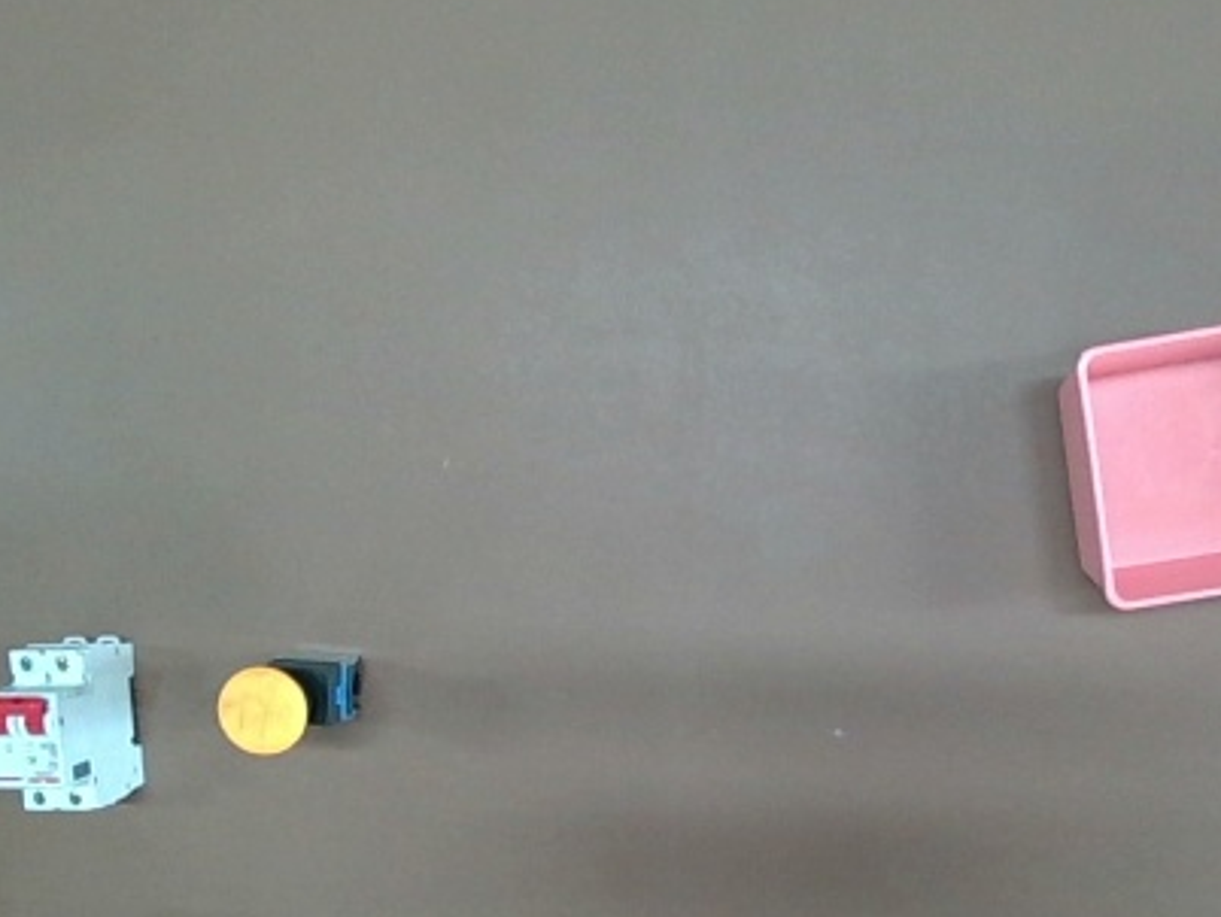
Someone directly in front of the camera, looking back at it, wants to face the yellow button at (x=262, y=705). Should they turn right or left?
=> Right.
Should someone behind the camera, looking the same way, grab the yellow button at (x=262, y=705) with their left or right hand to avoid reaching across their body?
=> Left.
